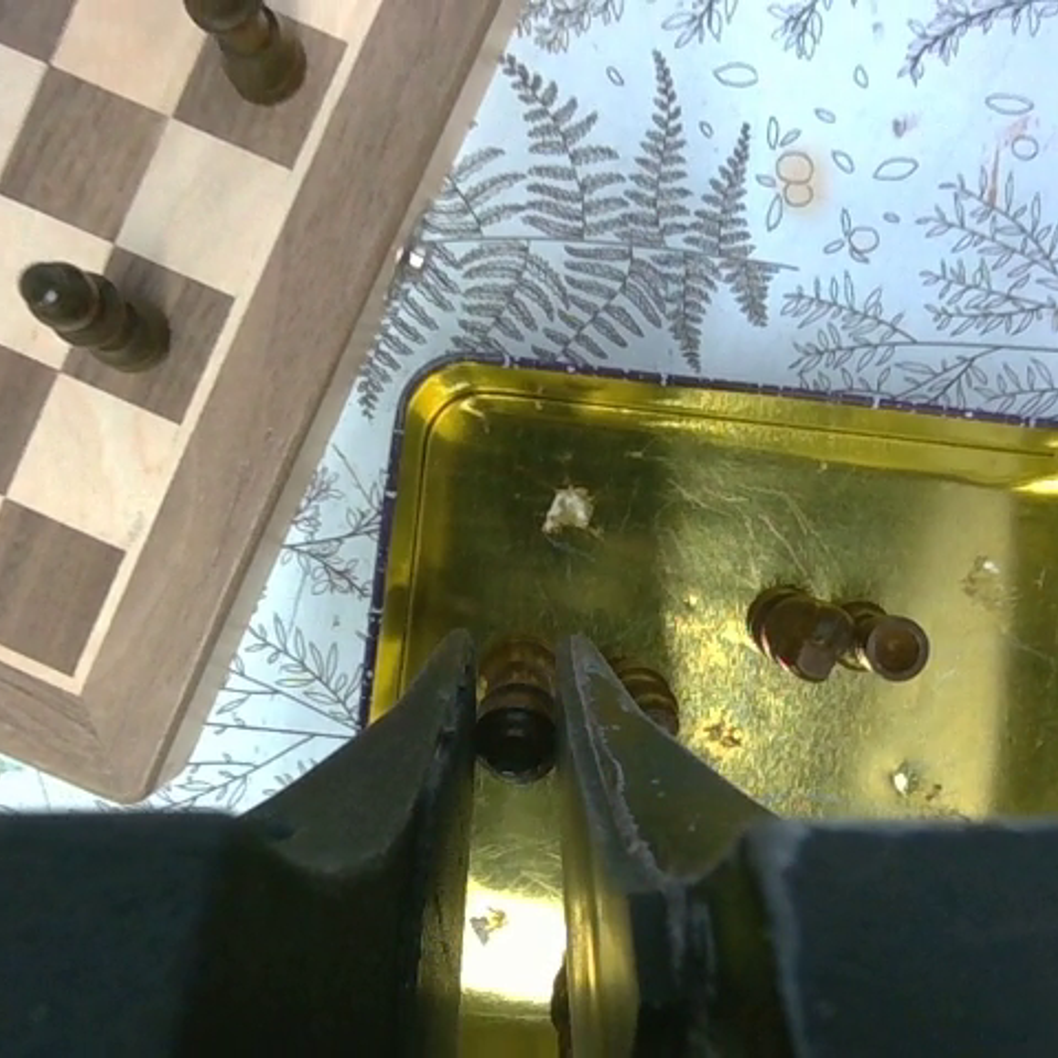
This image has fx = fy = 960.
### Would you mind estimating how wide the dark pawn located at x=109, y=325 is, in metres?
0.014

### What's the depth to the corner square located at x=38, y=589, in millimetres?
212

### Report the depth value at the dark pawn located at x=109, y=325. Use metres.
0.184

